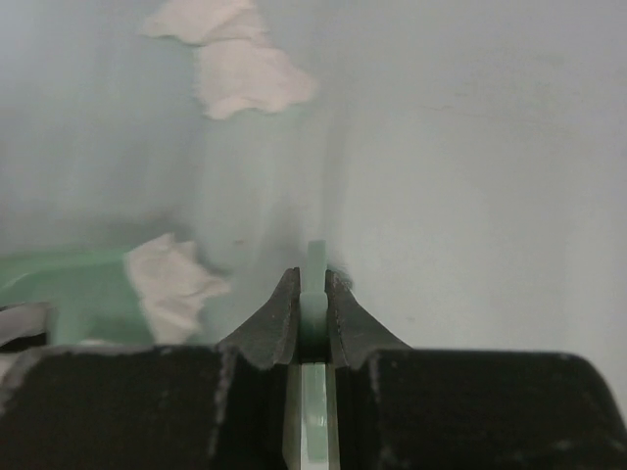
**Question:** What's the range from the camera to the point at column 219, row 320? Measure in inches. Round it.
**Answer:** That's 11 in.

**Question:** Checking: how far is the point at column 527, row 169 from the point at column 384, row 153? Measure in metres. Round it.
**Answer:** Just about 0.13 m.

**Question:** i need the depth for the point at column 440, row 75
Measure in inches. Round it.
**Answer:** Its depth is about 13 in.

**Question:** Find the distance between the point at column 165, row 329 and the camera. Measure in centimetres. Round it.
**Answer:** The camera is 27 cm from the point at column 165, row 329.

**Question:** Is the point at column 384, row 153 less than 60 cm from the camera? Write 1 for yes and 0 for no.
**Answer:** 1

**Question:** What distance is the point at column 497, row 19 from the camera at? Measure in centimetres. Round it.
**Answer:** Somewhere near 36 cm.

